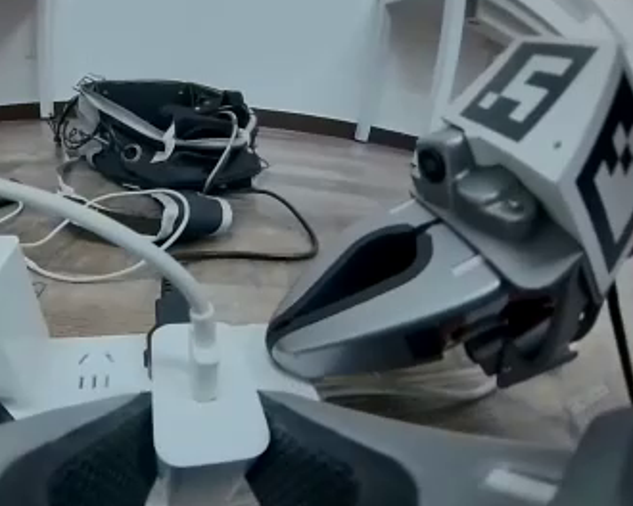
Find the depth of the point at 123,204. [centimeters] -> Maybe 32.0 centimeters.
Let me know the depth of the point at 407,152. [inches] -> I'd say 60.9 inches.
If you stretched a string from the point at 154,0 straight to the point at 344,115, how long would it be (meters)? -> roughly 1.061 meters
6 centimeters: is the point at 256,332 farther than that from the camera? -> Yes
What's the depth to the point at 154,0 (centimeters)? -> Around 90.7 centimeters.
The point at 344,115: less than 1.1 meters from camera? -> No
